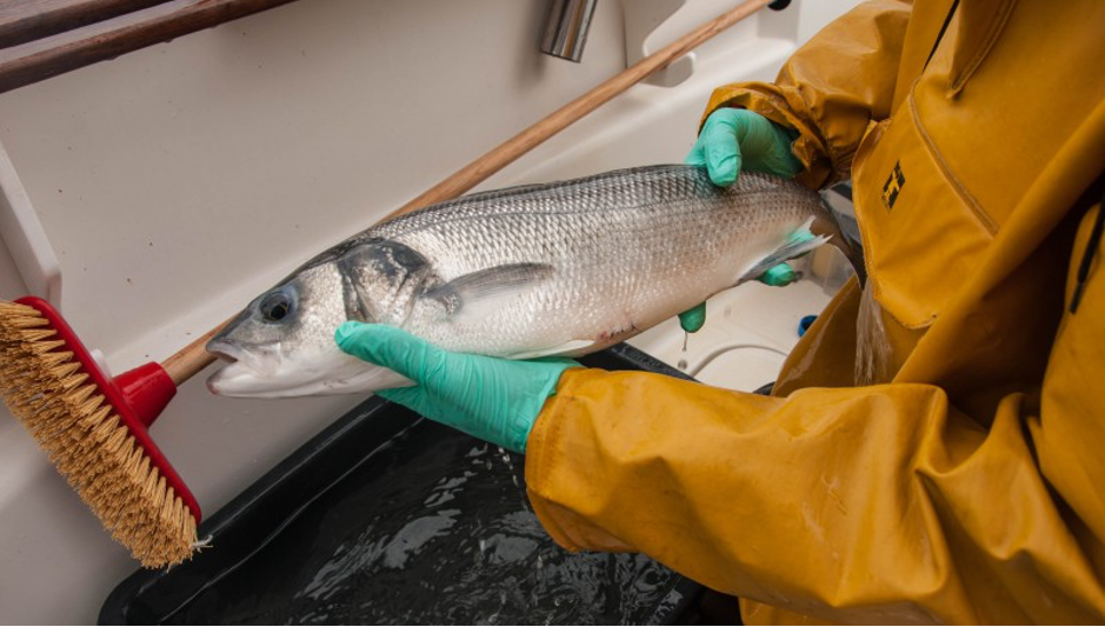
Q1. Can you tell me whether the green rubber glove at (460, 384) or pixel (684, 197) is closer to the camera?
A1. The green rubber glove at (460, 384).

Q2. Depth to the jacket cuff at (554, 458), please. I need it in metres.
A2. 0.606 m.

Q3. Need depth of pixel (230, 95) from the camera. I need it in metres.
A3. 0.815 m.

Q4. I'd like the distance from the camera to pixel (206, 68). I need it in metres.
A4. 0.793 m.

Q5. Determine whether pixel (294, 132) is positioned at a distance of less than 0.5 m from the camera.
A5. No.

